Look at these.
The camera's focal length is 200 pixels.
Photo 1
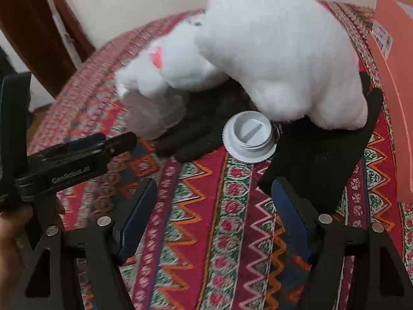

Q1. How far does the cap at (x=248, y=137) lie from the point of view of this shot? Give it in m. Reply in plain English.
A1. The cap at (x=248, y=137) is at a depth of 0.221 m.

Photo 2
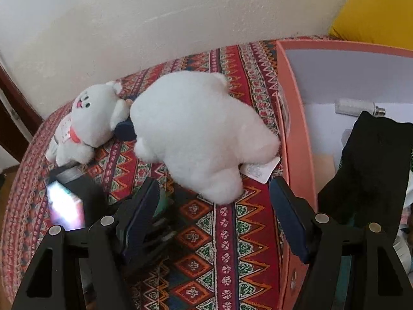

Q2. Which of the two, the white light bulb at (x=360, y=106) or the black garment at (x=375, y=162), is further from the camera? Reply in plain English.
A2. Between the white light bulb at (x=360, y=106) and the black garment at (x=375, y=162), the greater distance from the camera belongs to the white light bulb.

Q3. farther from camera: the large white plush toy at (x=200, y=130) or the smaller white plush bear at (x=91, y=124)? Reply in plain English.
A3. Comparing the large white plush toy at (x=200, y=130) with the smaller white plush bear at (x=91, y=124), the object at greater depth is the smaller white plush bear.

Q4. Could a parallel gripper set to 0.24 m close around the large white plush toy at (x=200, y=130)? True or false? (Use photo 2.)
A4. True.

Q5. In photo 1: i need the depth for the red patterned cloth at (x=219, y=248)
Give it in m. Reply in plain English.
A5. The z-distance from the camera to the red patterned cloth at (x=219, y=248) is 0.173 m.

